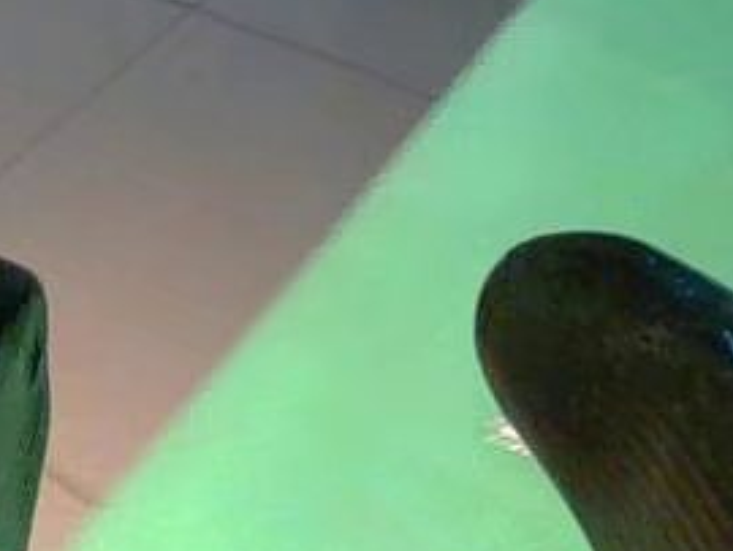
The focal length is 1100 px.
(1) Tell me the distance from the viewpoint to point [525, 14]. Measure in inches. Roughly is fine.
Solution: About 12 inches
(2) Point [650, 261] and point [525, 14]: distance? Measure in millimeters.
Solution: About 226 millimeters
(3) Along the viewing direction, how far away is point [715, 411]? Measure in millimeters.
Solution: About 74 millimeters
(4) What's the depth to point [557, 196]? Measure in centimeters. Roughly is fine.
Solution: About 27 centimeters
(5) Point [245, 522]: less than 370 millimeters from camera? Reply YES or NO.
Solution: YES
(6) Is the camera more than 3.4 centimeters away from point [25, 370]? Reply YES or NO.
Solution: YES
